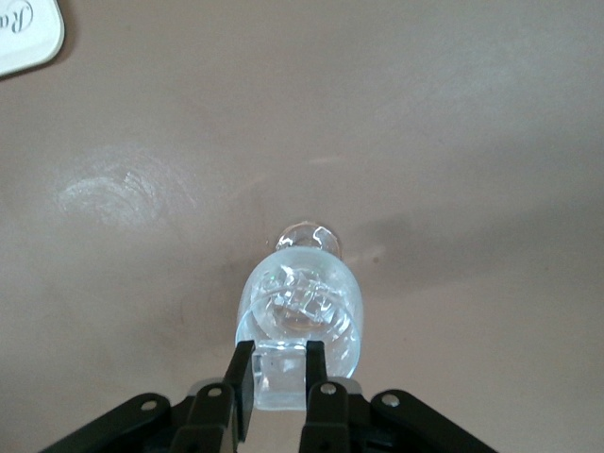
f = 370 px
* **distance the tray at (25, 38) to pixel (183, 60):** 0.15m
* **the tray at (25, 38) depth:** 0.35m
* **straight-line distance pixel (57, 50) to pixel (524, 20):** 0.44m
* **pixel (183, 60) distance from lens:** 0.35m
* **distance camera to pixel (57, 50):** 0.35m
